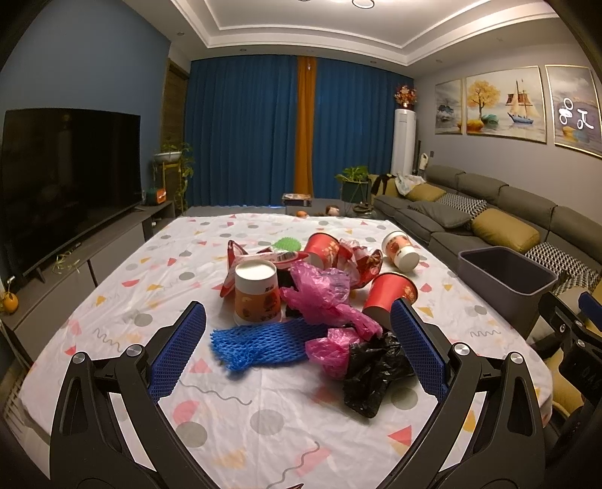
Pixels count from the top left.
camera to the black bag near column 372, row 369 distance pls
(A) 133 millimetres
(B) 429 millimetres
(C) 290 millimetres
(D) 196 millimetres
(D)
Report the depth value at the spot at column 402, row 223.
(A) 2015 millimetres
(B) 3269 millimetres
(A)
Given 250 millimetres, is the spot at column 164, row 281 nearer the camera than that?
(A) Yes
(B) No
(B)
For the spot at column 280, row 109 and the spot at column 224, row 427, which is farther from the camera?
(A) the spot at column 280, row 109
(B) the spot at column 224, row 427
(A)
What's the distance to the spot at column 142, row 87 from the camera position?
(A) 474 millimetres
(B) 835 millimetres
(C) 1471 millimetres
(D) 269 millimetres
(C)
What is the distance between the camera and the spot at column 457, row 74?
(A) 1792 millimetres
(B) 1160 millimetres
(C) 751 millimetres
(A)
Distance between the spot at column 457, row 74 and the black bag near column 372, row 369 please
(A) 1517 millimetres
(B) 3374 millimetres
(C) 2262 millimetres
(B)
